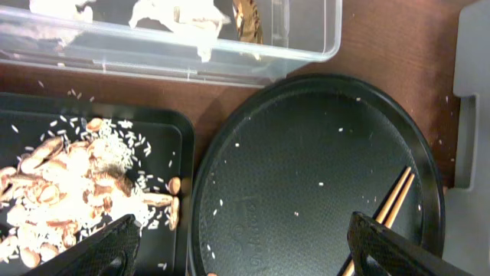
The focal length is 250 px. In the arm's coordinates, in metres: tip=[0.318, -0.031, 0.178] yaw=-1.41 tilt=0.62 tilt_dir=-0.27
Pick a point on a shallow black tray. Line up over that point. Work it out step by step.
Shallow black tray: at (27, 111)
Spot straight below the gripper: (197, 187)
Error right in the image ~ -0.162 m
Error up in the image ~ 0.073 m
Image right, in the arm's axes = (cos(yaw), sin(yaw)) = (cos(-1.41), sin(-1.41)) = (0.160, -0.987)
Image up, in the arm's axes = (-sin(yaw), cos(yaw)) = (0.987, 0.160)
Move = error right * image right + error up * image up = -0.162 * (0.160, -0.987) + 0.073 * (0.987, 0.160) = (0.046, 0.172) m
Goal = tip + move = (0.318, -0.031) + (0.046, 0.172) = (0.364, 0.141) m
Length of the move = sqrt(0.046**2 + 0.172**2) = 0.178 m
Already lined up (within 0.02 m)? 0.178 >= 0.02, so no
